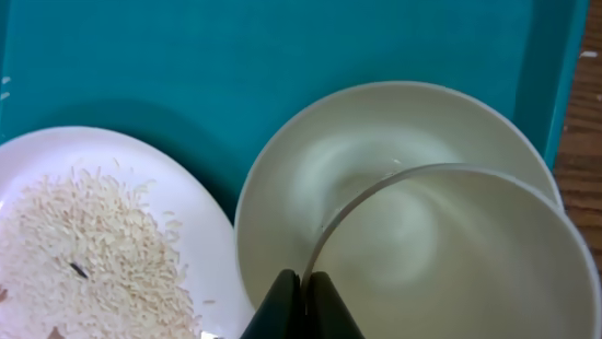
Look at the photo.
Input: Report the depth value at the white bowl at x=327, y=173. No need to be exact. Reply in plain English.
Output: That's 164 mm.
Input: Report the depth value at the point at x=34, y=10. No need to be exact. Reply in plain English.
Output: That's 197 mm.
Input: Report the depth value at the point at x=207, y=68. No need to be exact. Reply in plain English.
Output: That's 186 mm.
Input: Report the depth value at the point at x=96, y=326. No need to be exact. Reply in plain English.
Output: That's 196 mm.
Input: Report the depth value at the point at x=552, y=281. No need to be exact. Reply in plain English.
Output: That's 105 mm.
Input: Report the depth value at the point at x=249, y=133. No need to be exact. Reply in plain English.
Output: That's 185 mm.
